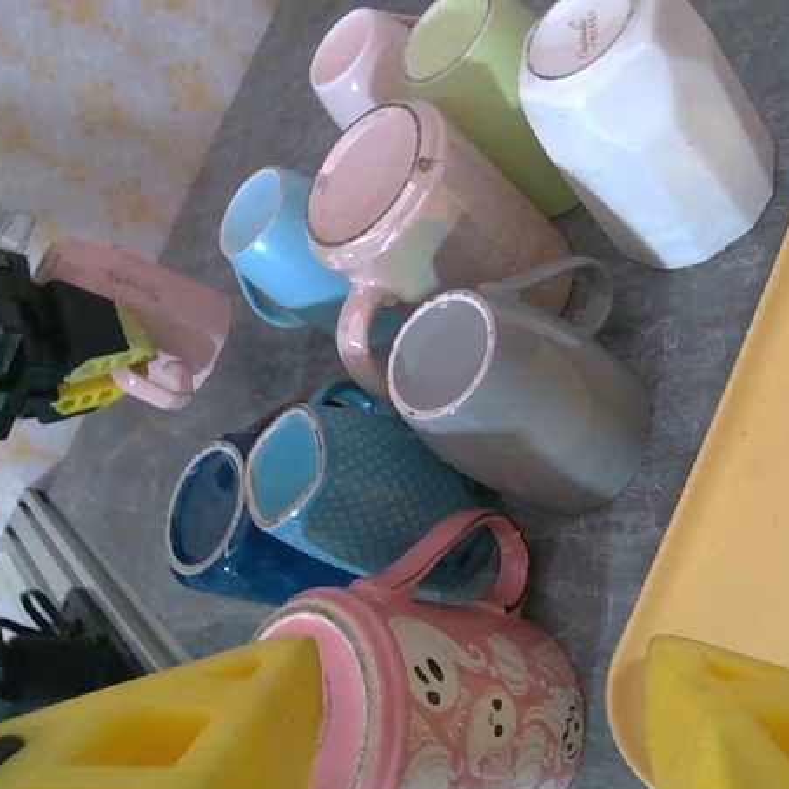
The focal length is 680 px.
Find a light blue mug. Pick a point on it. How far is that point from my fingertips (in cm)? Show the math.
Where the fingertips would meet: pixel (484, 667), depth ~ 9.3 cm
Light blue mug: pixel (287, 285), depth ~ 38.8 cm
Ahead = object depth - fingertip depth = 38.8 - 9.3 = 29.5 cm
Right of the fingertips ~ -11.1 cm
Down from the fingertips ~ -10.7 cm
Total distance = sqrt(ahead**2 + right**2 + down**2) = sqrt(29.5**2 + (-11.1)**2 + (-10.7)**2) = 33.3 cm
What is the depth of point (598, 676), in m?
0.283
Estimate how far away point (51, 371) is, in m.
0.373
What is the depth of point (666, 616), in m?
0.269
